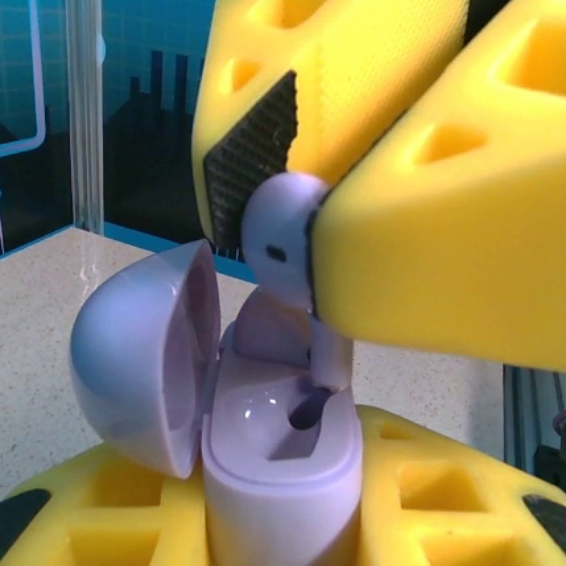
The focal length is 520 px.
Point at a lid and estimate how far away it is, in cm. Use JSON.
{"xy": [147, 331], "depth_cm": 5.8}
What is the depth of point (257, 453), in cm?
5.9
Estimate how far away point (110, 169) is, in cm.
88.1
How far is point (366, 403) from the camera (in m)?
0.56
